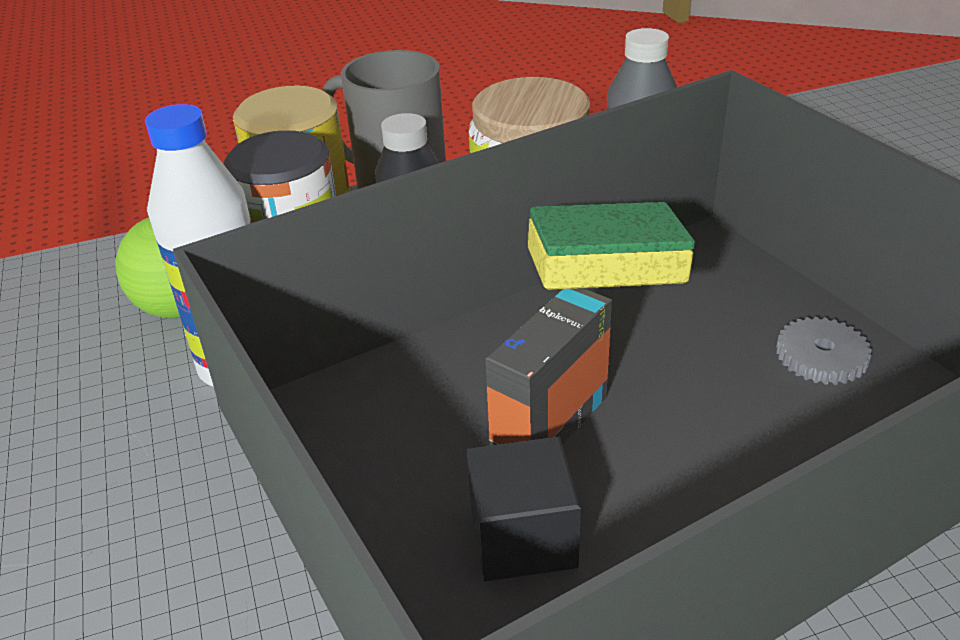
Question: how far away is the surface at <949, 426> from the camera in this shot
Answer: The camera is 0.413 m from the surface at <949, 426>.

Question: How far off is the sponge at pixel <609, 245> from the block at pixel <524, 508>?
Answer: Close to 0.159 m.

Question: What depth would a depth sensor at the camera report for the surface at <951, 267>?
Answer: 0.549 m or so.

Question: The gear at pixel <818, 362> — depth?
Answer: I'd say 0.574 m.

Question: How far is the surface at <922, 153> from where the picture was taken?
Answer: 0.793 m, roughly.

